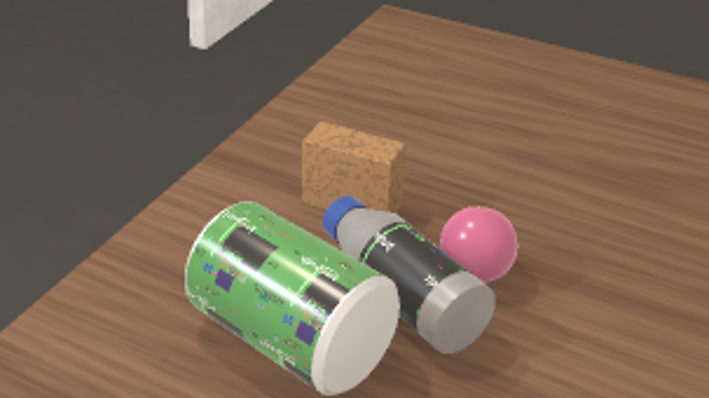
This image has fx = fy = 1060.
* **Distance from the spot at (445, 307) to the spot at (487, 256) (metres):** 0.066
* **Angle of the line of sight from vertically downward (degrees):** 54
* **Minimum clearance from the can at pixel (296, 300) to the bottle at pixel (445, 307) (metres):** 0.011
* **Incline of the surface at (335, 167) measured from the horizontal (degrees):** 90
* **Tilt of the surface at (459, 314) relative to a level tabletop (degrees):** 89
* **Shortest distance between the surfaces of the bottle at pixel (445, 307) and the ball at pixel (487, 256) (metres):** 0.006
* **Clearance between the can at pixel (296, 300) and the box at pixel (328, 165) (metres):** 0.080
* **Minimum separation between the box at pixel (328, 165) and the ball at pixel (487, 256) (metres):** 0.048
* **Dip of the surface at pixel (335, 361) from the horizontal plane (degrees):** 89
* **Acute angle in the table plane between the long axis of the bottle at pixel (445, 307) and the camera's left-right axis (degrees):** 53
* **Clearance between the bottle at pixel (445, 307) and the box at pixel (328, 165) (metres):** 0.017
